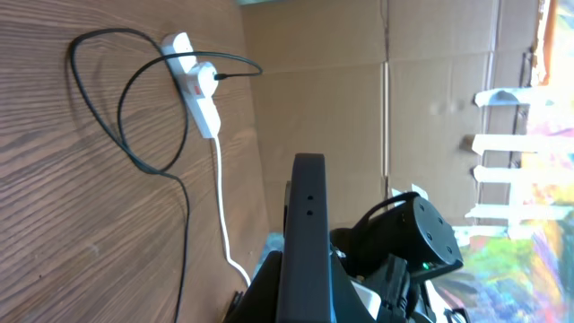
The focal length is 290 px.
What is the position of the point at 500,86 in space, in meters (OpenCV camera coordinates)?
(0.655, -0.234, 0.891)

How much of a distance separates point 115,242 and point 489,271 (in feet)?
4.16

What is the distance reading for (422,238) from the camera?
8.65 inches

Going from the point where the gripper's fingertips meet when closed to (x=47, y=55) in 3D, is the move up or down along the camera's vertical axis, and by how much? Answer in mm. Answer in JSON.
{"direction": "up", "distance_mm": 140}

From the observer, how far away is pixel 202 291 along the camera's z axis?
1.870 feet

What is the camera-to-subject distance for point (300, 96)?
979 mm

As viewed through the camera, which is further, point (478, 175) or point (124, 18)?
point (478, 175)

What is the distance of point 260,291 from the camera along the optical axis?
6.7 cm

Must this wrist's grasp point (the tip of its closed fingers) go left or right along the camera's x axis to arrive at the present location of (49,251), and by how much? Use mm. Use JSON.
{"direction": "left", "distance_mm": 225}

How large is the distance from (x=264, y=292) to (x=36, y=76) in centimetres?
33.0

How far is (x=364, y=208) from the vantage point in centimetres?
107.8

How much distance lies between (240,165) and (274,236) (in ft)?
1.45

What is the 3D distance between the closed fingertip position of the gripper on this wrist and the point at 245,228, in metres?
0.79

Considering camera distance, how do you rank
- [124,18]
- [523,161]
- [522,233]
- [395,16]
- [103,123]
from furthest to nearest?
[522,233], [523,161], [395,16], [124,18], [103,123]

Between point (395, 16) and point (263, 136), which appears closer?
point (395, 16)

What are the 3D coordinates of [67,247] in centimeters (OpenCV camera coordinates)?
(-22.4, 8.6, 29.3)

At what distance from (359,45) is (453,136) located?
0.43 meters

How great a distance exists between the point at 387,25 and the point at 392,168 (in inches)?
18.11

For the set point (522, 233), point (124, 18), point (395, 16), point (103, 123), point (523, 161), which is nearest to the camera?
point (103, 123)

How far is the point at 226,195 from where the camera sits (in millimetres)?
722

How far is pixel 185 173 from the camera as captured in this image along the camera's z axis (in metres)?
0.53

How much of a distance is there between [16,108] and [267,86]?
2.554 ft

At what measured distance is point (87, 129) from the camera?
12.82 inches

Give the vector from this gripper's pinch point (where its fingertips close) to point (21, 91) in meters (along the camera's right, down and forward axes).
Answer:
(-0.238, -0.097, 0.163)

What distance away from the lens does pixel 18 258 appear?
247mm

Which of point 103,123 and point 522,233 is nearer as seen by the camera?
point 103,123

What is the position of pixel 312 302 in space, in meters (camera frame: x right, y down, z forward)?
(0.005, 0.031, 0.065)
